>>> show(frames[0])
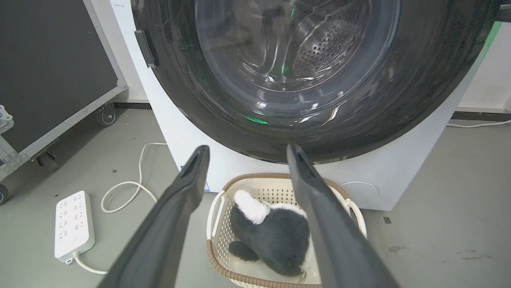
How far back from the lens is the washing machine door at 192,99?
369mm.
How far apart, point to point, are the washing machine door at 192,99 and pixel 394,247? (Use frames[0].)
594mm.
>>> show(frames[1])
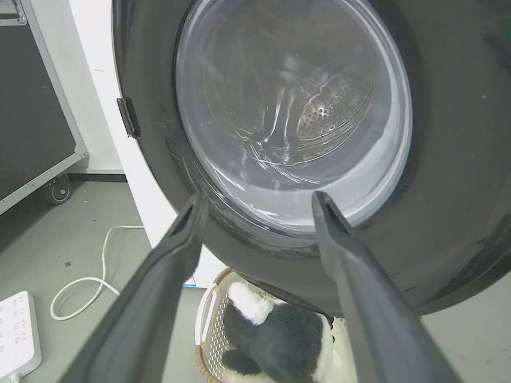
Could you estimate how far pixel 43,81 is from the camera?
945mm.
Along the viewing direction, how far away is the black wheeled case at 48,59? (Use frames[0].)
726mm.
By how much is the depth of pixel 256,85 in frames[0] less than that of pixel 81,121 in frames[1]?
687mm.
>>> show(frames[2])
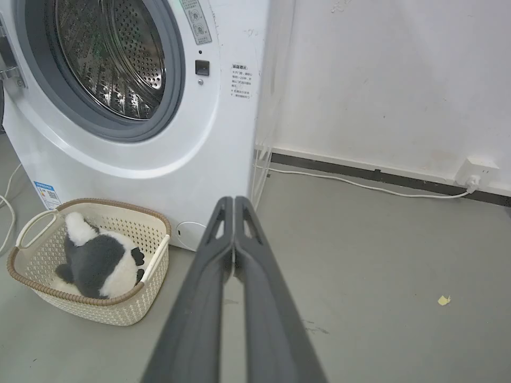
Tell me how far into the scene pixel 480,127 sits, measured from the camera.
848mm.
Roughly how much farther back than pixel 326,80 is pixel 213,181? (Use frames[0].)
211mm.
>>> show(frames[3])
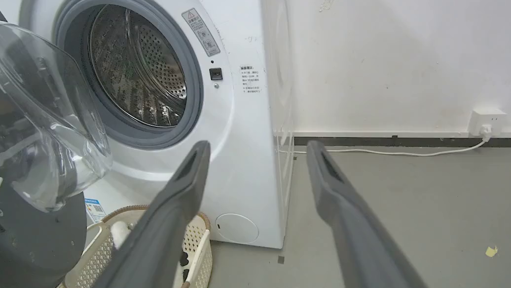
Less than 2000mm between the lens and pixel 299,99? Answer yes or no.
Yes.
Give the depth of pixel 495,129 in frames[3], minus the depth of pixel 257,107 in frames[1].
405mm.
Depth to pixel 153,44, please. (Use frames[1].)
347mm.
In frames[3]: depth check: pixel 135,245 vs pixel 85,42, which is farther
Pixel 85,42.
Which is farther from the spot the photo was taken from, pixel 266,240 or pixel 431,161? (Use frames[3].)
Pixel 431,161.
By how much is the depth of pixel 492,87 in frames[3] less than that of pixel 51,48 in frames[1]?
147mm.
